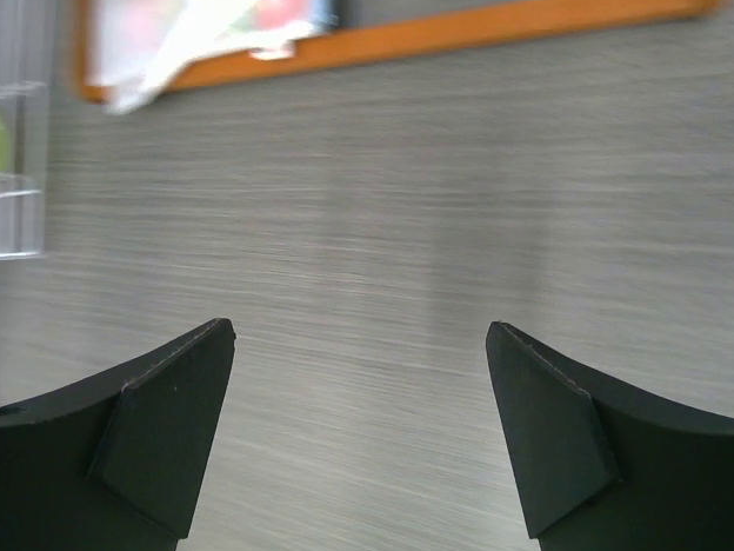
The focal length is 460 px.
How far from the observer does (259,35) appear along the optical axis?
1.070ft

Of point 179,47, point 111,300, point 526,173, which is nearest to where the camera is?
point 526,173

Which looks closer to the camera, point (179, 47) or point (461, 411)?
point (461, 411)

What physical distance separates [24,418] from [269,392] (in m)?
0.30

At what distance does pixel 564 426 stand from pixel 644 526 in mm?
24

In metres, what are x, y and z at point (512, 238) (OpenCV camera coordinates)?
(0.091, -0.023, 0.287)

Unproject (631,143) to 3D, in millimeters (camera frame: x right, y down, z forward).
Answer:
(152, -76, 262)

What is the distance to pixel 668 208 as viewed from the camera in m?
0.25

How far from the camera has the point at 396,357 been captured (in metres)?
0.32

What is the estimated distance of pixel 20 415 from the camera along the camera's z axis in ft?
0.23

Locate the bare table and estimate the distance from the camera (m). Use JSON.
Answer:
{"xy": [365, 227], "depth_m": 0.328}

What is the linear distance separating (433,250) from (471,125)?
0.09m

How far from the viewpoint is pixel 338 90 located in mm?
341

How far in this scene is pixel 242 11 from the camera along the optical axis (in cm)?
33.1

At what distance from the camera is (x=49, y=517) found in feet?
0.22

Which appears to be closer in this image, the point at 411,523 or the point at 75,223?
the point at 411,523

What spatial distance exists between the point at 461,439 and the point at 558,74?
23.5cm

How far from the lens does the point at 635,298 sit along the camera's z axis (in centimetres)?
25.8
